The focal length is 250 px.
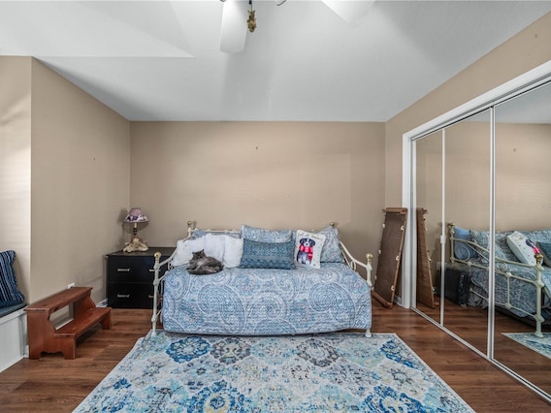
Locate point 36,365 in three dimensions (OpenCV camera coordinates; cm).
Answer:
(-195, 129, 197)

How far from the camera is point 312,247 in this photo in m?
3.06

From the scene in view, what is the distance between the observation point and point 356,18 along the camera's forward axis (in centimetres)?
139

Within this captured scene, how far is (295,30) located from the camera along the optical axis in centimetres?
181

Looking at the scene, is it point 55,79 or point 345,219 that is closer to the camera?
point 55,79

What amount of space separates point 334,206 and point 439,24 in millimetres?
2351

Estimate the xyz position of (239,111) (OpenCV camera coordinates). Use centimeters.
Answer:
(-50, -127, 335)

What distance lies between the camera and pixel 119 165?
3.43 meters

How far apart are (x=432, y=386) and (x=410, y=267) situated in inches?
62.2

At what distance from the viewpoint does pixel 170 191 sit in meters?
3.70

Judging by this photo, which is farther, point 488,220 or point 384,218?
point 384,218

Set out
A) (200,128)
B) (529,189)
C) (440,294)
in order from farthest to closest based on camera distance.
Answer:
(200,128), (440,294), (529,189)

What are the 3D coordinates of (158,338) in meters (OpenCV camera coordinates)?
(-1.15, 1.29, 2.41)

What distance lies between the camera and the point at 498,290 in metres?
2.14

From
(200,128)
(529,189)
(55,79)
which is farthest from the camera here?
(200,128)

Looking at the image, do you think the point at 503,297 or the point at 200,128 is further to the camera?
the point at 200,128

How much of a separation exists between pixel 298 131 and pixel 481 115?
2105 mm

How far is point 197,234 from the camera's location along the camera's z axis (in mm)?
3292

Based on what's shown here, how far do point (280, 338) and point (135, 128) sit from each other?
11.5 ft

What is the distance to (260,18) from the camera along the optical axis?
5.58ft

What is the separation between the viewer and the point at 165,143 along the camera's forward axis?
3694mm

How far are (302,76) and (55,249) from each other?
9.62ft

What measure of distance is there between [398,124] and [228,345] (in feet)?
11.2
